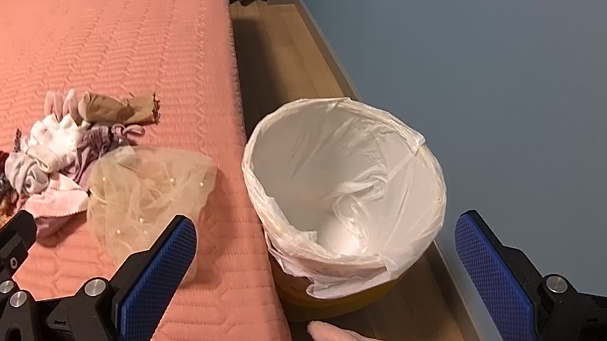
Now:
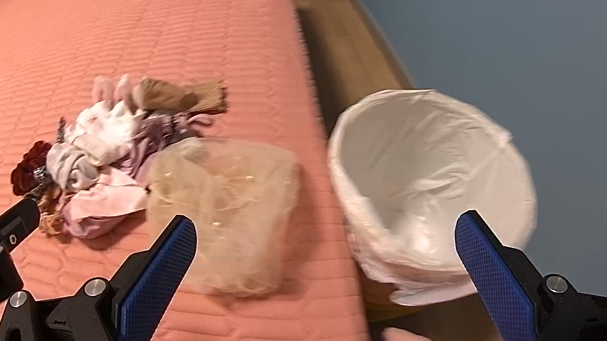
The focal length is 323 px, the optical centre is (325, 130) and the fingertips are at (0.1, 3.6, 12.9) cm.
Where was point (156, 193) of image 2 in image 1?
[95, 195]
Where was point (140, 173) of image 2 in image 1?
[83, 178]
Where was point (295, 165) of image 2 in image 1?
[212, 169]
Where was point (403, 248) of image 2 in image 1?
[304, 242]
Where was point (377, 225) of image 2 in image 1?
[281, 222]
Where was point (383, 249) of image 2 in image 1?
[286, 244]
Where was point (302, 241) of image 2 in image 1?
[218, 237]
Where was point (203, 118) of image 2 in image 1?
[136, 129]
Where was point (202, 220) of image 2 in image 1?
[129, 217]
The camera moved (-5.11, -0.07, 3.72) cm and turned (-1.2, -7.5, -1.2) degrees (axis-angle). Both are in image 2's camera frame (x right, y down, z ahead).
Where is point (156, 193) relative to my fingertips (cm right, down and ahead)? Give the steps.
Match in image 1: (95, 195)
Lens distortion: too large to triangulate
Depth by eye ≈ 27.6 cm
Right of the camera ≈ -16.3 cm
Down from the camera ≈ 6.1 cm
From the fingertips = (right, down, depth) − fingertips = (-16.3, 6.1, 27.6) − (0.1, 3.6, 12.9) = (-16.4, 2.5, 14.7) cm
Between the fingers? no
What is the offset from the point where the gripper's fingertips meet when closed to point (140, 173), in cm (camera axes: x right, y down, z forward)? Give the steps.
Match in image 1: (83, 178)
Lens distortion: too large to triangulate
Depth by eye ≈ 30.1 cm
Right of the camera ≈ -19.7 cm
Down from the camera ≈ 4.6 cm
From the fingertips = (right, down, depth) − fingertips = (-19.7, 4.6, 30.1) − (0.1, 3.6, 12.9) = (-19.8, 1.0, 17.2) cm
Between the fingers? no
